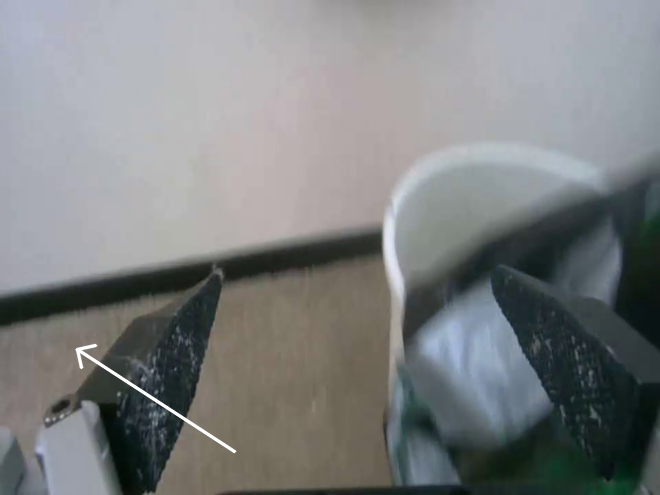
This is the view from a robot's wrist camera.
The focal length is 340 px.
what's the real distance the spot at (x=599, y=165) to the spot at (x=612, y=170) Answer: Around 3.7 centimetres
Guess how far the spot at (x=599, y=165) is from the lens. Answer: Around 63.7 centimetres
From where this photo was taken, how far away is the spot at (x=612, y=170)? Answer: Around 64.8 centimetres
